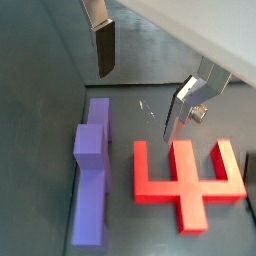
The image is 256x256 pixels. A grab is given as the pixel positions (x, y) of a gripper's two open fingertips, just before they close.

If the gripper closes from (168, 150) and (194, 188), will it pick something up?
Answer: No

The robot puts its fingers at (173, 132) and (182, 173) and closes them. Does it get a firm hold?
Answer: No

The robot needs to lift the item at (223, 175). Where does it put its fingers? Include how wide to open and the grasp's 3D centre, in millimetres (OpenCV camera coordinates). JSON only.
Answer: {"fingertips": [[162, 168], [198, 168]], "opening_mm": 60, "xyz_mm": [92, 49, 259]}

